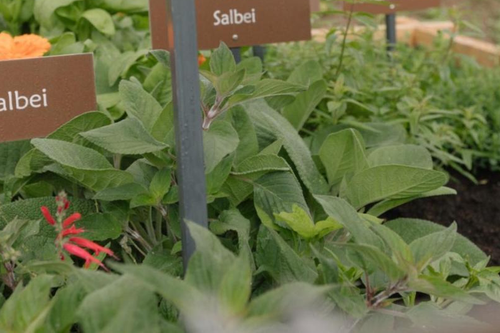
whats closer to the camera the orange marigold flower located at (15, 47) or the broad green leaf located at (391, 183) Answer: the broad green leaf
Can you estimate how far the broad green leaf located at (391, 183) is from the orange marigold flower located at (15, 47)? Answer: approximately 380 millimeters
